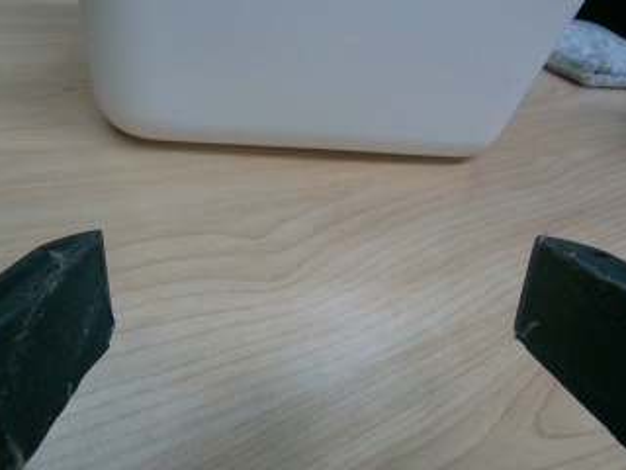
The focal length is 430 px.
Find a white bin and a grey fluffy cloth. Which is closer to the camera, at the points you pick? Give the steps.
White bin: at (366, 75), depth ~ 20.9 cm
Grey fluffy cloth: at (597, 59), depth ~ 43.0 cm
Depths: 20.9 < 43.0
Closer: white bin
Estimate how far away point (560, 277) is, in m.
0.079
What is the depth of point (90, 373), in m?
0.135
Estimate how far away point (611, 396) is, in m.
0.069
